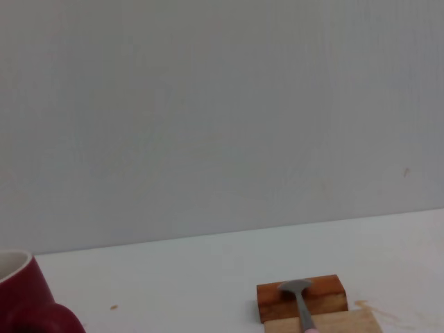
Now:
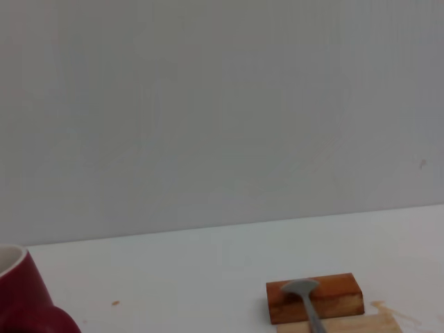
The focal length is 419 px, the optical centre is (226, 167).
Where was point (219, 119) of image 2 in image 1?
[212, 130]
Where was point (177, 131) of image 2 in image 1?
[172, 142]
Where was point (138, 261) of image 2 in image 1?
[135, 267]
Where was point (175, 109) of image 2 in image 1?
[170, 122]
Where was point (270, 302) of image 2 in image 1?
[261, 302]
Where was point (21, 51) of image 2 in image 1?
[21, 67]
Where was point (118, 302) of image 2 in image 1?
[117, 306]
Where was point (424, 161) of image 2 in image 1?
[407, 168]
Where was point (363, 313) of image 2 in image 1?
[346, 310]
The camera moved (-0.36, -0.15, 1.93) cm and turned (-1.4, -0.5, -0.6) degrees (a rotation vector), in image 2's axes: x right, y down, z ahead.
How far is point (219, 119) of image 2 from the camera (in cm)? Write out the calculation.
In image 1: (212, 130)
Lens distortion: small
Corrected for the turn = (212, 130) rotated by (1.4, 0.5, 0.6) degrees = (216, 120)
Disparity in x = 216 - 219 = -3 px, too small to triangulate
Depth by eye ≈ 44.3 cm
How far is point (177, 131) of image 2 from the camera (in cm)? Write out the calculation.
In image 1: (172, 142)
Lens distortion: small
Corrected for the turn = (172, 142) rotated by (1.4, 0.5, 0.6) degrees = (176, 131)
Disparity in x = 176 - 177 = -1 px, too small to triangulate
Depth by eye ≈ 45.0 cm
